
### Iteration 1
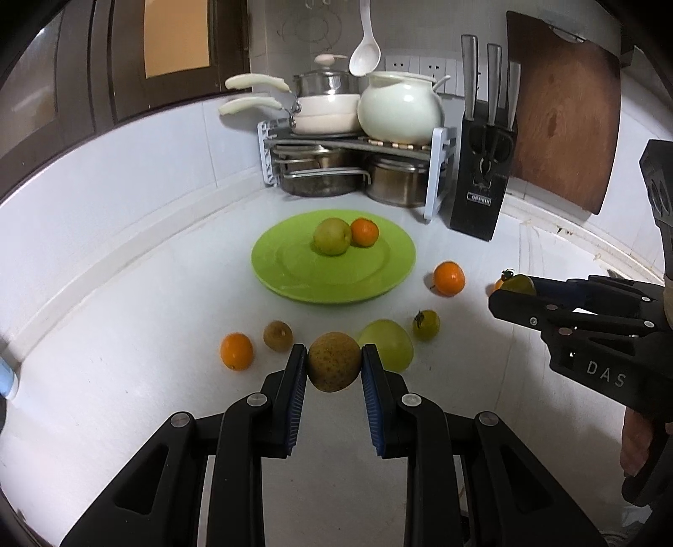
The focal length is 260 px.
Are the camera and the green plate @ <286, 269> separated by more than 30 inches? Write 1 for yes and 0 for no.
0
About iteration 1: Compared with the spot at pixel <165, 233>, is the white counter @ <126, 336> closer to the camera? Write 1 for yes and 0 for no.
1
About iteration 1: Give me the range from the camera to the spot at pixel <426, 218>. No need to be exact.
16 inches

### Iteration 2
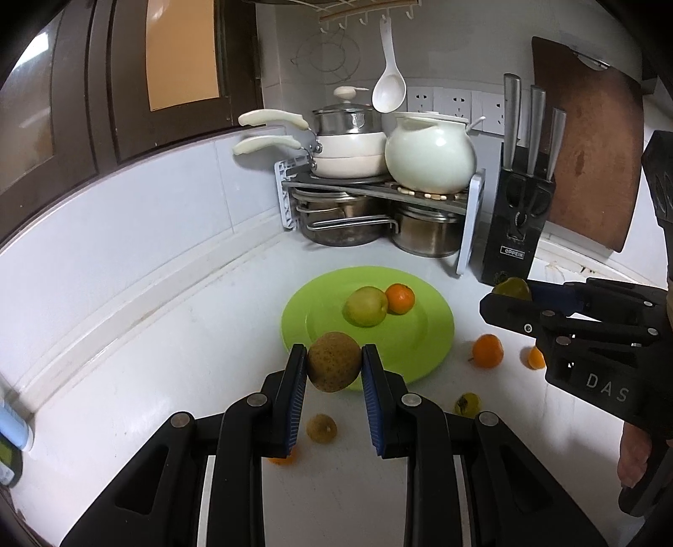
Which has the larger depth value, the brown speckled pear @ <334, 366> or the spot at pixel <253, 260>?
The spot at pixel <253, 260>
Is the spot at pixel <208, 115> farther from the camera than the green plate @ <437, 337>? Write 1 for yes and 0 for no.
1
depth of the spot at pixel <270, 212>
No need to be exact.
22 inches
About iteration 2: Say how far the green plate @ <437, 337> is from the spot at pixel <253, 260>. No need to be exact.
15 inches

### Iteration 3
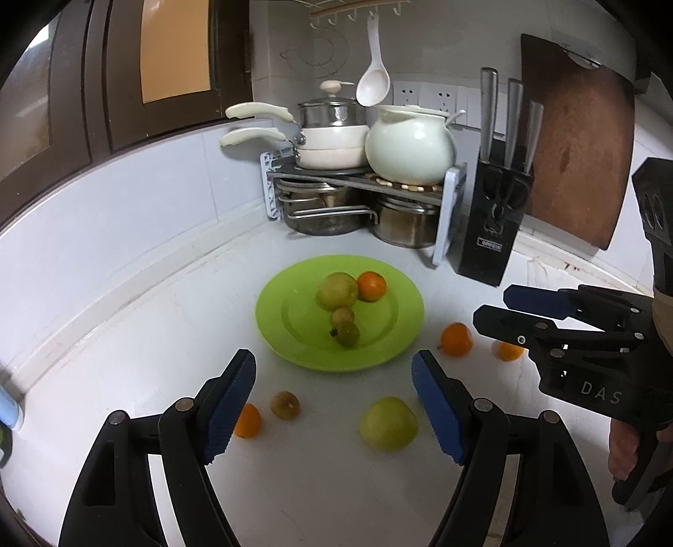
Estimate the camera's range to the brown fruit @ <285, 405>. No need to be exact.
9 inches

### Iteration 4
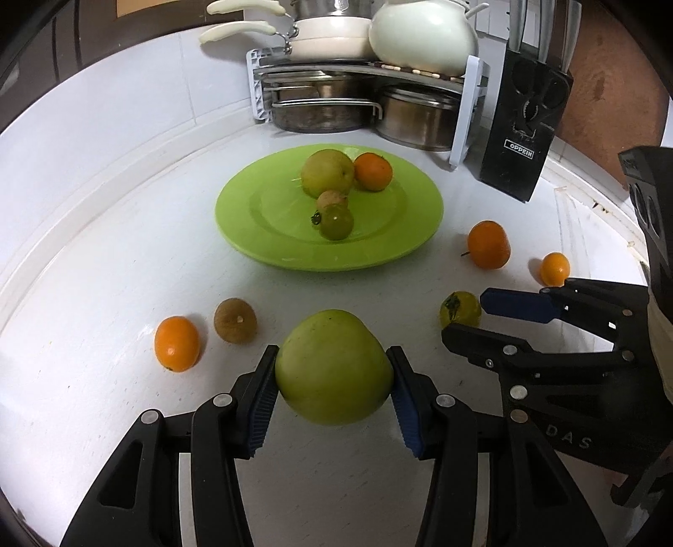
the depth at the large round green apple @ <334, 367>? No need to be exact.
3 inches
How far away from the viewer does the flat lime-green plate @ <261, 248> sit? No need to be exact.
7 inches

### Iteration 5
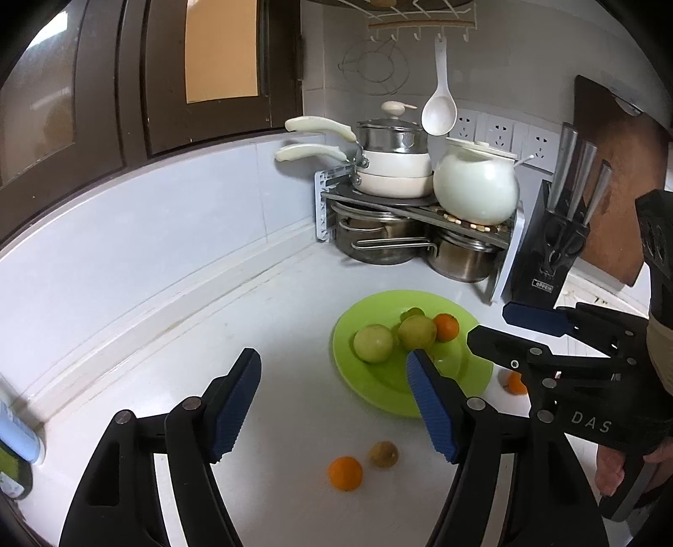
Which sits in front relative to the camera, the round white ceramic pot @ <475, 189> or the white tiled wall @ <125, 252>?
The white tiled wall
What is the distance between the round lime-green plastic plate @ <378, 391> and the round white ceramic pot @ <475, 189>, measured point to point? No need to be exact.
12 inches
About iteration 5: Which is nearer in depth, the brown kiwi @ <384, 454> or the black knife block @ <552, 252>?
The brown kiwi
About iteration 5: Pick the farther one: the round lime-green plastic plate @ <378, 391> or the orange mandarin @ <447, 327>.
The orange mandarin
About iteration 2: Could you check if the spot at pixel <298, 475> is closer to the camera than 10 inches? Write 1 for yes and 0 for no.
1
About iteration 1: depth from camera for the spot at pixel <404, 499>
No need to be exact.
5 inches
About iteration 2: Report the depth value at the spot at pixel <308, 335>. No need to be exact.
12 inches
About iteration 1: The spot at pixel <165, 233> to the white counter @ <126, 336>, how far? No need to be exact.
10 inches
